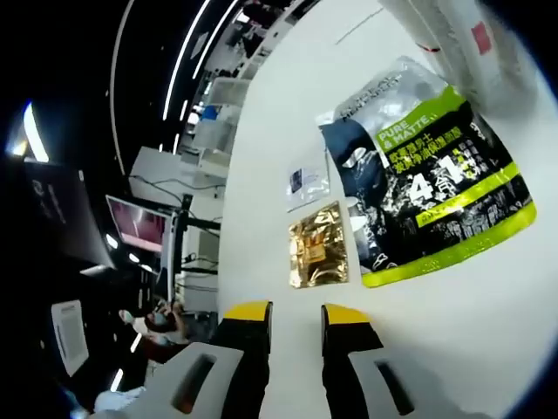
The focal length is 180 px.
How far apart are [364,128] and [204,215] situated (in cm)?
192.0

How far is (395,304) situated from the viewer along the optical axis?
0.088 metres

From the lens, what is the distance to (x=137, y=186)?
310.3 cm

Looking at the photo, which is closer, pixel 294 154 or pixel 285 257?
pixel 285 257

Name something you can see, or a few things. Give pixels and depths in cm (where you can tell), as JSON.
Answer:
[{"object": "gold foil sachet", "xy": [318, 244], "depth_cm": 15.2}, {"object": "small clear sachet", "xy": [307, 183]}, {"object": "white table", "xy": [288, 105], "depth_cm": 26.5}]

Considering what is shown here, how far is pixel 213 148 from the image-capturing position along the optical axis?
2182 millimetres

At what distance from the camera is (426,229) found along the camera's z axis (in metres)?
0.079

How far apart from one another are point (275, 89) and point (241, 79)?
1316 mm

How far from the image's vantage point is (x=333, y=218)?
145 millimetres

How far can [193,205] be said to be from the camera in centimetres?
172.8

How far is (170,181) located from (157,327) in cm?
324.8

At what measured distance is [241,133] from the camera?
1.659ft

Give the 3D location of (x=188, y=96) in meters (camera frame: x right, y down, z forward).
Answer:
(-2.804, -3.356, 3.646)

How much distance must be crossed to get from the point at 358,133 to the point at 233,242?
0.297 m

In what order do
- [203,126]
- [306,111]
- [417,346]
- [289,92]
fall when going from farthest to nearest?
[203,126]
[289,92]
[306,111]
[417,346]

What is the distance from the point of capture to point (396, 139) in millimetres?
99

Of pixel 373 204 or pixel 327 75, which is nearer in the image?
pixel 373 204

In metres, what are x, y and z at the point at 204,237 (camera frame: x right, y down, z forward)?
(-0.854, 0.186, 1.673)
